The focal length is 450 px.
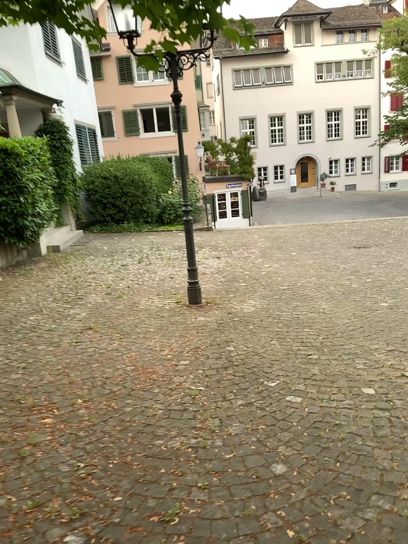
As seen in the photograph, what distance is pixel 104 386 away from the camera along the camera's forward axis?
354 centimetres

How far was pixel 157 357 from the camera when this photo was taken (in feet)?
13.4

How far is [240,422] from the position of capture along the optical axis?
2.87m

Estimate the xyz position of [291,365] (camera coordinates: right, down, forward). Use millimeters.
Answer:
(709, 782, 3725)

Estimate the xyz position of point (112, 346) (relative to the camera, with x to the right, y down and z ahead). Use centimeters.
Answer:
(-90, 74, 442)

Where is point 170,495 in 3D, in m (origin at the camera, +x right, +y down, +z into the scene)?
(-0.17, 1.11, 2.24)

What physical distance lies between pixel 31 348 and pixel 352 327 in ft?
10.6

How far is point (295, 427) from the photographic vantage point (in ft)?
9.10

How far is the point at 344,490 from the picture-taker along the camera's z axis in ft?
7.18

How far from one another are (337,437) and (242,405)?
0.70 metres

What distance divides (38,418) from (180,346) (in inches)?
60.8

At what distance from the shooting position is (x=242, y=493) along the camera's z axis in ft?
7.28

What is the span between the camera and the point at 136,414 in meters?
3.07

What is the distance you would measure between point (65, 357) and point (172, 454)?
199 centimetres

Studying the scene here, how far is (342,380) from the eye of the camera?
338 cm

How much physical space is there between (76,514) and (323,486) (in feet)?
3.93

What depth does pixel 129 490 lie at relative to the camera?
230cm
